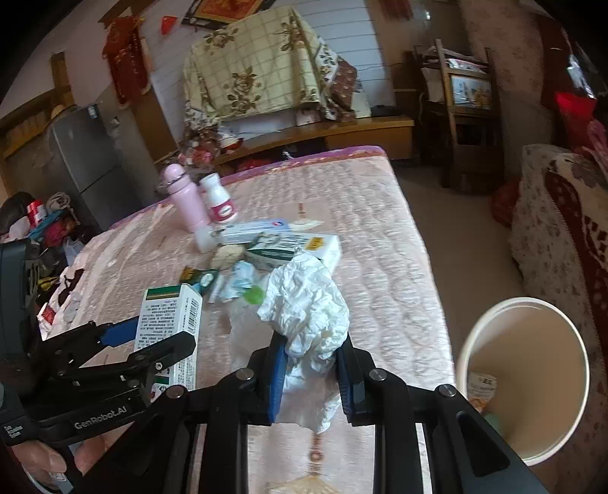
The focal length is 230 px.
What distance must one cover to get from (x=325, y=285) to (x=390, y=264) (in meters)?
0.194

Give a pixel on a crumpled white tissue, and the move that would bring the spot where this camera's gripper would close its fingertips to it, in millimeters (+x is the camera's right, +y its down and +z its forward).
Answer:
(308, 308), offset (-1, -19, -26)

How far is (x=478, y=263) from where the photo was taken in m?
0.752

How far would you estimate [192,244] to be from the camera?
1.523 ft

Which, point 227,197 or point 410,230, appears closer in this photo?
point 410,230

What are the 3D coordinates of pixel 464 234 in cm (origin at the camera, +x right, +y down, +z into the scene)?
(71.3, -15.1, 88.0)

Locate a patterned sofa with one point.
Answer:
(562,236)

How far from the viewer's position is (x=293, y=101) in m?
1.232

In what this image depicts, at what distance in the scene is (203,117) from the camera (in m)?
1.261

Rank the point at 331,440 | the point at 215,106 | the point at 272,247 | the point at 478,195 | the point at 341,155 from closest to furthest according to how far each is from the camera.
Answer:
the point at 331,440, the point at 272,247, the point at 341,155, the point at 478,195, the point at 215,106

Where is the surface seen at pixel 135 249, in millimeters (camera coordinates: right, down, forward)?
(-513, -56, 561)

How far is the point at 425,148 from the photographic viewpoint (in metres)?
1.308

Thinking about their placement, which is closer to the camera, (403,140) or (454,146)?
(454,146)

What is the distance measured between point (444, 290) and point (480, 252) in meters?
0.282

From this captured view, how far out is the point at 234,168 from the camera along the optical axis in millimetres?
1460

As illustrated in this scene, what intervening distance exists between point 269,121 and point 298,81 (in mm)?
421

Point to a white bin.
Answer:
(528, 384)

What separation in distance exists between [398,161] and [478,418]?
5.479ft

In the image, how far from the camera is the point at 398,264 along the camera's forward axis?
0.906ft

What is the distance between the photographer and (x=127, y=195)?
1.557 m
